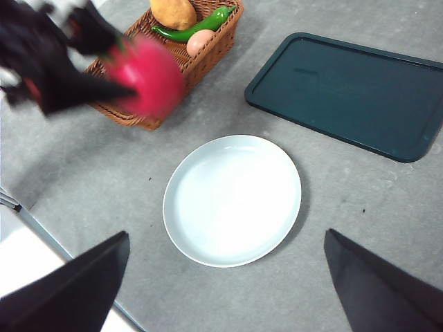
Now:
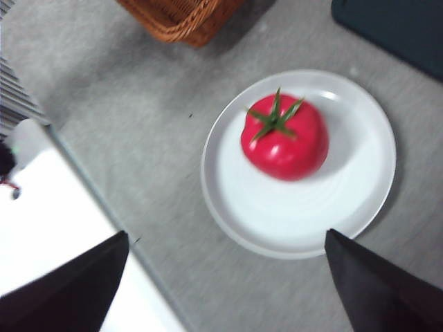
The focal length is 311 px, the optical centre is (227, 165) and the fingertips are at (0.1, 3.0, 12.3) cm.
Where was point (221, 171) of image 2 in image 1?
[179, 214]
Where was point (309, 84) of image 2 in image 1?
[236, 144]
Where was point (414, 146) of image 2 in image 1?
[312, 175]
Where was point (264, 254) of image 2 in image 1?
[220, 270]
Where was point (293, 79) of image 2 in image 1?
[225, 142]
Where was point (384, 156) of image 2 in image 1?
[294, 185]
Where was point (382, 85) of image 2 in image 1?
[285, 139]
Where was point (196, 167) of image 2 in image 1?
[157, 217]
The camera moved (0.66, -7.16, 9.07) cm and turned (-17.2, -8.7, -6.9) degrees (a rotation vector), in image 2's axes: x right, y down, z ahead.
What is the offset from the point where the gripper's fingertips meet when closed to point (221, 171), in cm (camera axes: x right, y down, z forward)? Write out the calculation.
In image 1: (179, 214)
Lens distortion: small
Corrected for the turn = (179, 214) rotated by (17.2, 8.7, 6.9) degrees = (227, 117)
Shift in y = 117 - 171 = -54 px
Pixels from centre = 117 - 165 = -48 px
Depth = (focal length * move down - pixels from centre * move ahead) / shift = (311 * (-7.16) - (-48) * 9.07) / (-54) = (-2226.76 - (-435.36)) / (-54) = -1791.4 / (-54) = 33.2 cm
Right of the camera = (x - centre x) * depth / focal length = (221 - 227) * 33.2 / 311 = -0.6 cm
Down from the camera = (y - centre y) * depth / focal length = (171 - 165) * 33.2 / 311 = 0.6 cm
Offset = (right, down, depth) - fingertips = (-0.6, 0.6, 33.2) - (0.1, 3.0, 12.3) = (-0.7, -2.4, 20.9) cm
Would the fingertips close on that exact spot? no
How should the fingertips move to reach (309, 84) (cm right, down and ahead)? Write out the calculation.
In image 1: (236, 144)
Lens distortion: small
Corrected for the turn = (236, 144) rotated by (17.2, 8.7, 6.9) degrees = (295, 48)
Shift in y = 48 - 84 = -36 px
Pixels from centre = 48 - 165 = -117 px
Depth = (focal length * move down - pixels from centre * move ahead) / shift = (311 * (-7.16) - (-117) * 9.07) / (-36) = (-2226.76 - (-1061.19)) / (-36) = -1165.57 / (-36) = 32.4 cm
Right of the camera = (x - centre x) * depth / focal length = (309 - 227) * 32.4 / 311 = 8.5 cm
Down from the camera = (y - centre y) * depth / focal length = (84 - 165) * 32.4 / 311 = -8.4 cm
Offset = (right, down, depth) - fingertips = (8.5, -8.4, 32.4) - (0.1, 3.0, 12.3) = (8.4, -11.4, 20.1) cm
Would the fingertips close on that exact spot? no
